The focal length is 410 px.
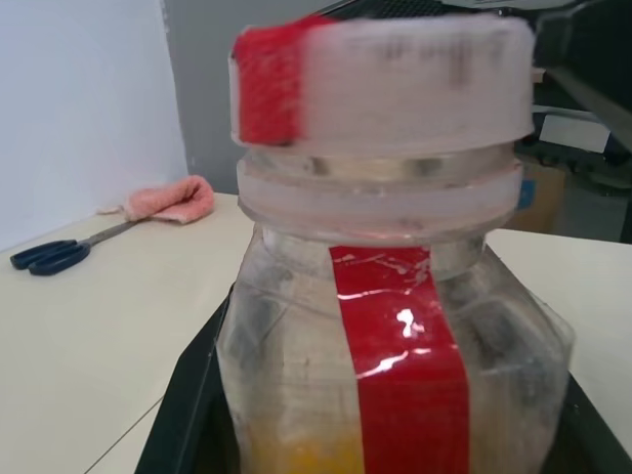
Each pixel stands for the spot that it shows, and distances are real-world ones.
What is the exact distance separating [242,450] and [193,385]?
0.042 feet

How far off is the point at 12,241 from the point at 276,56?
62.7 centimetres

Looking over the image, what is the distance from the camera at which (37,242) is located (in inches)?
21.81

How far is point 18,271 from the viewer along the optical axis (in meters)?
0.472

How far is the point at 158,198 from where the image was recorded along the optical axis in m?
0.604

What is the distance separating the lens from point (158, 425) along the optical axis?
6.0cm

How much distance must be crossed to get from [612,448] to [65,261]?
537mm

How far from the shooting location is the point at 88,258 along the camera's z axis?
0.499 meters

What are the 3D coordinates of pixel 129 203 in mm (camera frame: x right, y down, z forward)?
(-272, -49, 587)

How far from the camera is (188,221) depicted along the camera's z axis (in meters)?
0.601

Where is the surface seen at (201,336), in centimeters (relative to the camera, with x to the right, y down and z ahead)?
(-2.1, 1.9, 7.5)

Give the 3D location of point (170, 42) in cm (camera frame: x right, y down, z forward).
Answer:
(-26.4, -35.4, 72.9)

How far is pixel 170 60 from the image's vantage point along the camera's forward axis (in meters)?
0.741

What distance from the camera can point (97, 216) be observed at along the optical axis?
2.086 feet

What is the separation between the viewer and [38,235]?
57.1 cm
